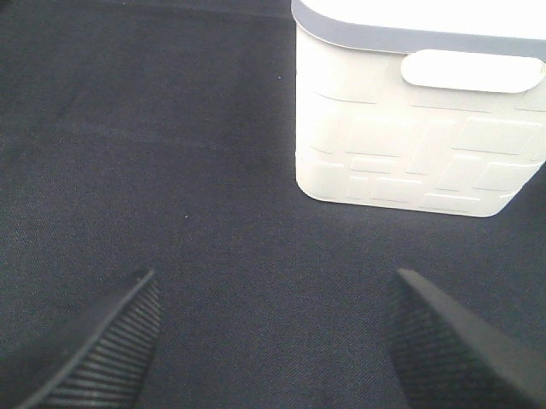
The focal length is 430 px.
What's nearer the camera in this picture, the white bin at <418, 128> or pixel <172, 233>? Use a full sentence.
Between the white bin at <418, 128> and pixel <172, 233>, the lens is nearest to the white bin at <418, 128>.
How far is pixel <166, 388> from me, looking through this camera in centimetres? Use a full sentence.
Relative to the camera, pixel <166, 388> sits at a depth of 32.5 centimetres.
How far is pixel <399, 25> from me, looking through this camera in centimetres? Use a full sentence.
From where the picture was taken, pixel <399, 25> is about 26.4 centimetres away.
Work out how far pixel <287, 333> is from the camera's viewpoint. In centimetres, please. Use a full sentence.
The photo places pixel <287, 333> at a depth of 35.1 centimetres.
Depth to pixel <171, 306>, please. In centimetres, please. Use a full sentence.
The z-distance from the camera to pixel <171, 306> is 36.5 centimetres.
